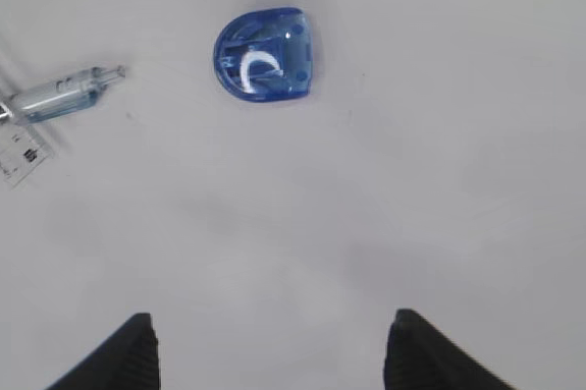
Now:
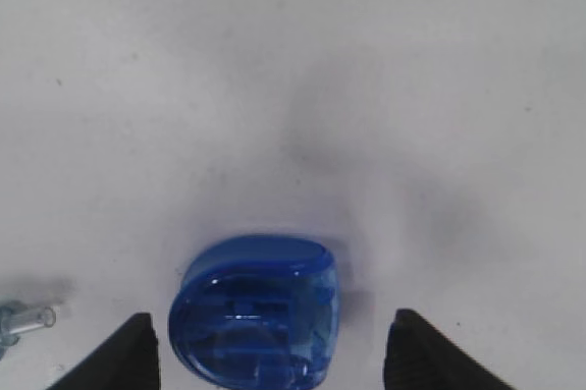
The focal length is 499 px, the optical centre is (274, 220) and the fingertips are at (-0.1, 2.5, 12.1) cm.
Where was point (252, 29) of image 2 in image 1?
out of view
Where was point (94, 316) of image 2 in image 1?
[155, 76]
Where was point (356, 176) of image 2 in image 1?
out of view
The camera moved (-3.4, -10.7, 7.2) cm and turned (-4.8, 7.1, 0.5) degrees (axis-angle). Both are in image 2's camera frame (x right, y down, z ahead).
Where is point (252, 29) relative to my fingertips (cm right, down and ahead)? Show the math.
Match in image 1: out of view, so can't triangulate
Depth by eye ≈ 11.1 cm
Right of the camera = (x − centre x) × depth / focal length = (252 − 274) × 11.1 / 499 = -0.5 cm
Down from the camera = (y − centre y) × depth / focal length = (29 − 220) × 11.1 / 499 = -4.2 cm
Offset = (right, down, depth) − fingertips = (-0.5, -4.2, 11.1) − (-0.1, 2.5, 12.1) = (-0.4, -6.7, -1.0) cm
Between the fingers? no
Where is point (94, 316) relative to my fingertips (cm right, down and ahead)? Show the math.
Match in image 1: (155, 76)
Lens distortion: small
Without the rotation = (155, 76) rotated by (4.8, -7.1, -0.5) degrees = (81, 24)
Parallax in y = 24 − 316 = -292 px
Pixels from centre = 24 − 220 = -196 px
Depth = (focal length × move down − pixels from centre × move ahead) / parallax = (499 × (-10.7) − (-196) × 7.2) / (-292) = (-5339.3 − (-1411.2)) / (-292) = -3928.1 / (-292) = 13.5 cm
Right of the camera = (x − centre x) × depth / focal length = (94 − 274) × 13.5 / 499 = -4.9 cm
Down from the camera = (y − centre y) × depth / focal length = (316 − 220) × 13.5 / 499 = 2.6 cm
Offset = (right, down, depth) − fingertips = (-4.9, 2.6, 13.5) − (-0.1, 2.5, 12.1) = (-4.8, 0.1, 1.4) cm
Between the fingers? maybe
